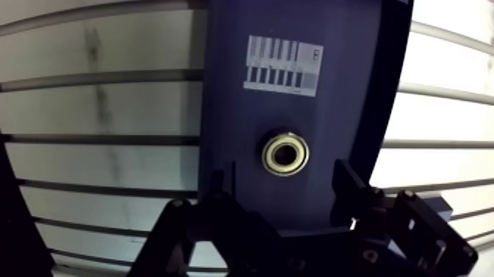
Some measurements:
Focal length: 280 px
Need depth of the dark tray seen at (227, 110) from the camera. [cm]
About 19 cm.
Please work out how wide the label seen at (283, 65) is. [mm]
About 36 mm.
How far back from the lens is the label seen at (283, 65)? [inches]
About 7 in.
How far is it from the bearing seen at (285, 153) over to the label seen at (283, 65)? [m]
About 0.06 m.
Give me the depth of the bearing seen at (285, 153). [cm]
About 20 cm.
